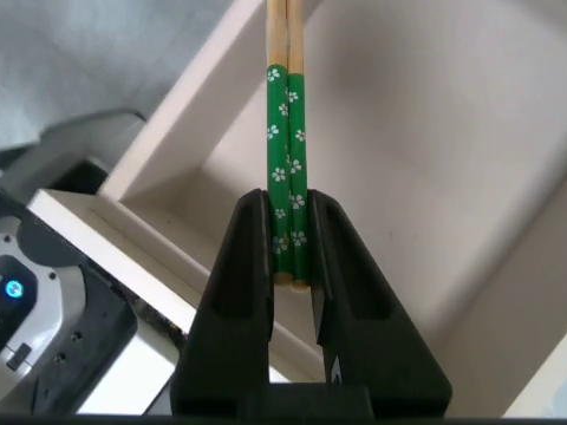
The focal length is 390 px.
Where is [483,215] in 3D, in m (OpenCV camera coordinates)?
(0.217, 0.003, 0.435)

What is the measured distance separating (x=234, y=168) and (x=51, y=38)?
708 mm

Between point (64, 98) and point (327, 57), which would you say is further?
point (64, 98)

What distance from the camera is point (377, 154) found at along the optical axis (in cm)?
44.3

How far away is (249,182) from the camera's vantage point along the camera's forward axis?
436 mm

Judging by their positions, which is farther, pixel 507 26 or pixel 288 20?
pixel 507 26

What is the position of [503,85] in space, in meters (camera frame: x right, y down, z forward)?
(0.245, -0.142, 0.447)

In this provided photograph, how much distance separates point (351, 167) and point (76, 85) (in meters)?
0.71

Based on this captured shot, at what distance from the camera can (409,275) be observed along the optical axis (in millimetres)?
432

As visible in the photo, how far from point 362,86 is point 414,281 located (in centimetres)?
22.5

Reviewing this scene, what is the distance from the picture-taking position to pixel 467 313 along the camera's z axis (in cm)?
42.1

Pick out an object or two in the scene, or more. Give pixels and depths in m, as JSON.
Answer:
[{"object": "chopsticks", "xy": [284, 106], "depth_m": 0.140}]

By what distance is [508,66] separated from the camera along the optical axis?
0.45 metres

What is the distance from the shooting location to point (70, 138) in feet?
1.97

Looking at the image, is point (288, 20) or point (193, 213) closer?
point (288, 20)

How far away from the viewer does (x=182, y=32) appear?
82.6 cm

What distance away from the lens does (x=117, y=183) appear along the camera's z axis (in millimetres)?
299
